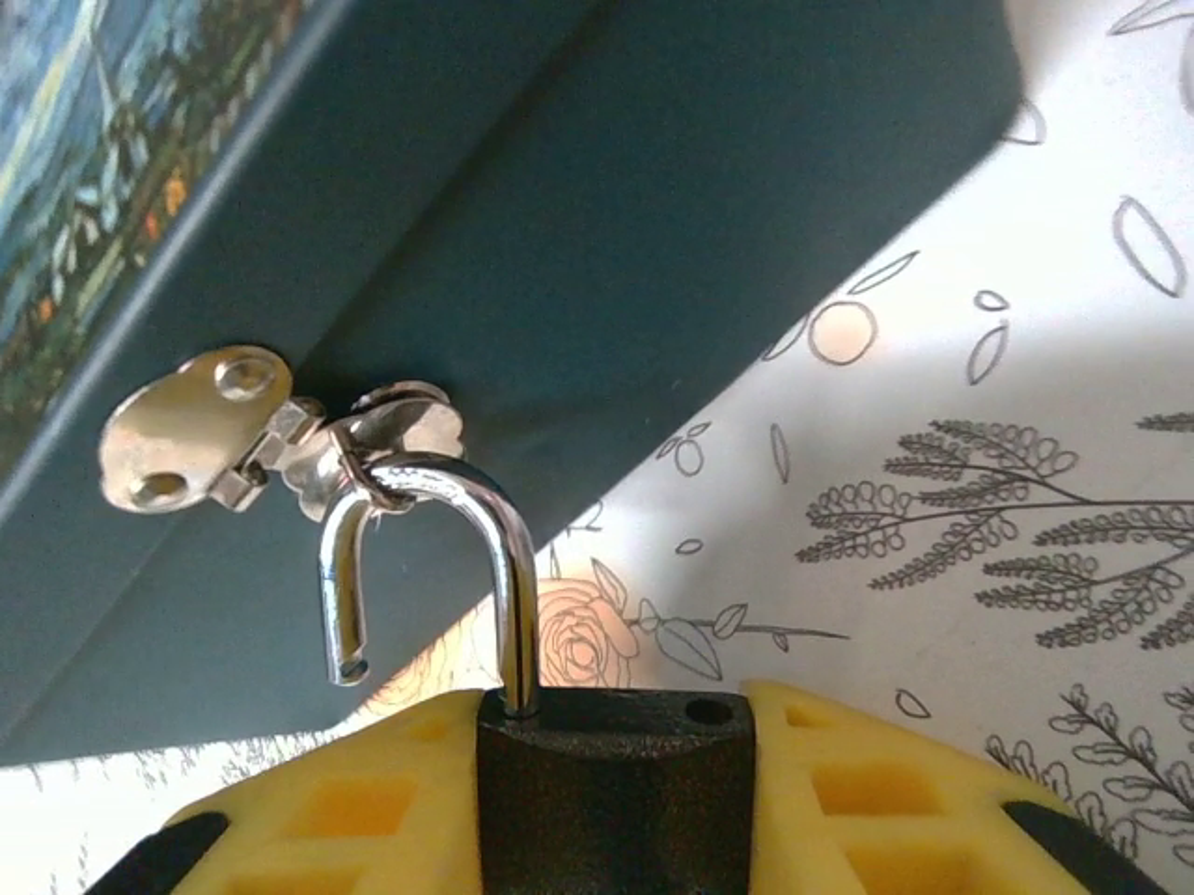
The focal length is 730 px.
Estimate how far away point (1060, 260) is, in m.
0.086
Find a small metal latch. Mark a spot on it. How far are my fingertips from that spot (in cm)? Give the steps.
Where the fingertips would meet: pixel (611, 724), depth ≈ 9.3 cm
Small metal latch: pixel (221, 424), depth ≈ 6.9 cm
Forward = object depth - fingertip depth = 6.9 - 9.3 = -2.4 cm
Right of the fingertips ≈ -3.7 cm
Down from the fingertips ≈ -3.8 cm
Straight-line distance = √(forward² + right² + down²) = √((-2.4)² + (-3.7)² + (-3.8)²) = 5.8 cm
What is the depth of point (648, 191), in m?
0.073
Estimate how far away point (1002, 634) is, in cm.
8.2
